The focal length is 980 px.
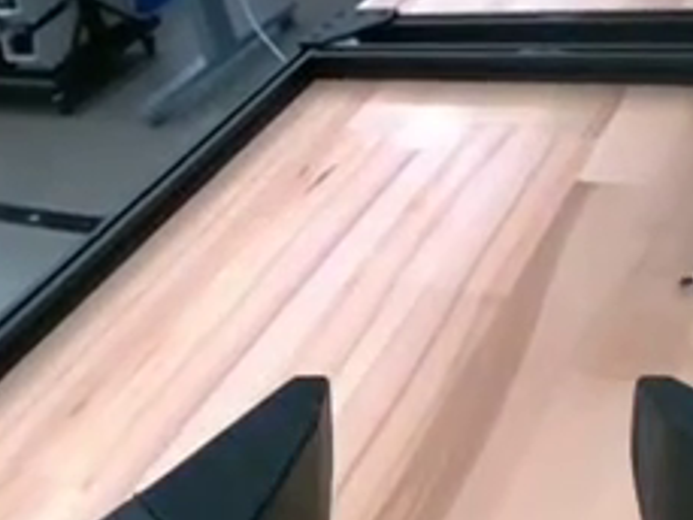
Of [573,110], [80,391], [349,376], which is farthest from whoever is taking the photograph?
[573,110]

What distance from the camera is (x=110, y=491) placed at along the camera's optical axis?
1.494 ft

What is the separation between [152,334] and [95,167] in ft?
8.050

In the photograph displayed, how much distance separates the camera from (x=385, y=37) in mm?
792

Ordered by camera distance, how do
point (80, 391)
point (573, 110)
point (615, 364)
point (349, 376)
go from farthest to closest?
point (573, 110), point (80, 391), point (349, 376), point (615, 364)

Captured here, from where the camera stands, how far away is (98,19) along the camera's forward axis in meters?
3.485

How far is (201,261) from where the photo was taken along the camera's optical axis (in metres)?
0.599

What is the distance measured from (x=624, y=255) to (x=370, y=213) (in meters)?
0.163

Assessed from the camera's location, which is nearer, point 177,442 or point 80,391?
point 177,442

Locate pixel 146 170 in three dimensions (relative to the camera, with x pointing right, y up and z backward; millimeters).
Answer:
(-560, 252, -2805)

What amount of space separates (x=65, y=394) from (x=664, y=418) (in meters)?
0.467

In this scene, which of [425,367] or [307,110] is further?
[307,110]

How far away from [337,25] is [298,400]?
0.748 m

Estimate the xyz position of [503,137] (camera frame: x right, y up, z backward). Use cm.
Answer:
(10.4, 8.0, -63.9)

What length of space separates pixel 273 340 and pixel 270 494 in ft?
1.458

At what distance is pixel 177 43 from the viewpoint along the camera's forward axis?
11.904ft

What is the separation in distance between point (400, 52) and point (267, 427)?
68.5 centimetres

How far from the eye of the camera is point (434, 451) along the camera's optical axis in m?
0.424

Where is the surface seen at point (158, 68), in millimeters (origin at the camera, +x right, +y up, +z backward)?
(-647, 668, -3446)

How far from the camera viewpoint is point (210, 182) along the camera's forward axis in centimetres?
68.4

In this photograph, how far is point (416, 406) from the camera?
17.72 inches

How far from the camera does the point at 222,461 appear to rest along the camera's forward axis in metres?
0.083

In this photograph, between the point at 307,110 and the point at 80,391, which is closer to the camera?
the point at 80,391
